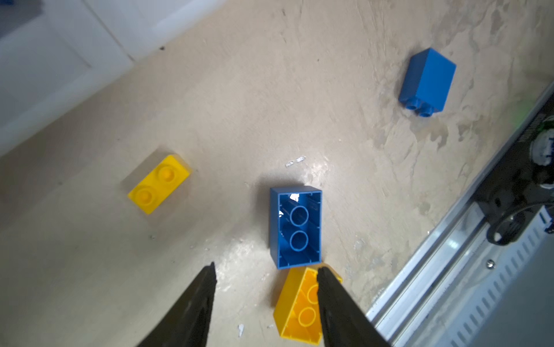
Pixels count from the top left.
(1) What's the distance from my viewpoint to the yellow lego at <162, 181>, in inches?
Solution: 4.2 in
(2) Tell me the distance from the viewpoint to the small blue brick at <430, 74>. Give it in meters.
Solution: 0.153 m
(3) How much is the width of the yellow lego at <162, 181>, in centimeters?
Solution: 1.5 cm
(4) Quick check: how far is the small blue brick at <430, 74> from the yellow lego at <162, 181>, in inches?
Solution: 8.1 in
